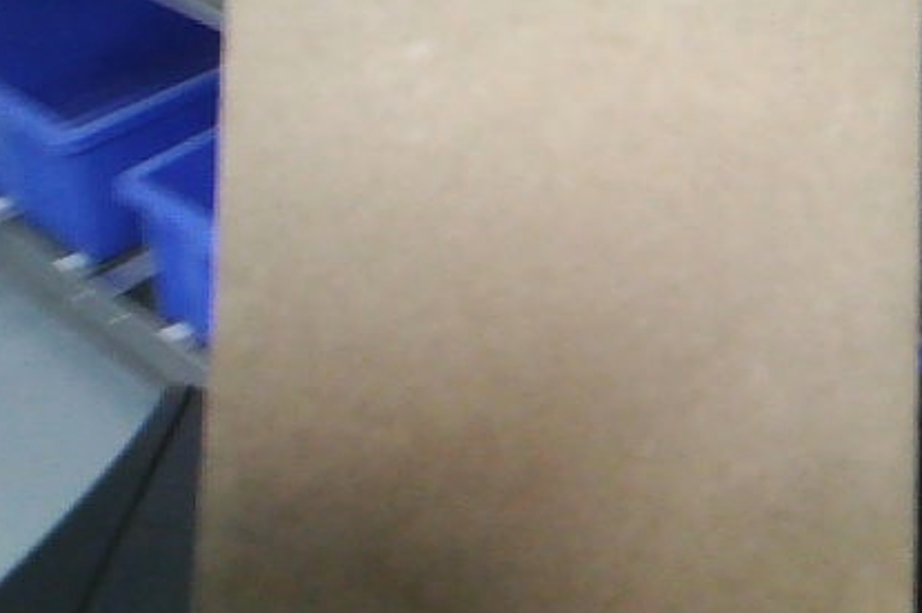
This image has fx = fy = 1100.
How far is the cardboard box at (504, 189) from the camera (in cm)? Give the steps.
Real size ≈ 5.3 cm
Endpoints: (220, 184), (918, 197)
Size in the image = √((918 − 220)² + (197 − 184)²) = 698 px
Distance from the camera = focal length × real size / size in the image = 1100 × 5.3 / 698 = 8.4 cm
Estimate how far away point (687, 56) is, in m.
0.082
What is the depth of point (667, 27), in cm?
8.2
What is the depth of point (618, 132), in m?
0.082
